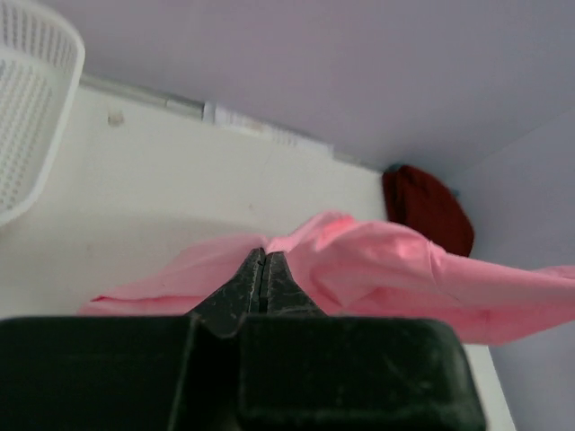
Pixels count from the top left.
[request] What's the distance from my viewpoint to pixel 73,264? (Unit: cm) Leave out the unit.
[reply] 45.3
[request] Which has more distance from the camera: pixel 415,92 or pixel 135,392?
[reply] pixel 415,92
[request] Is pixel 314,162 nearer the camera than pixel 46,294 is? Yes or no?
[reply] no
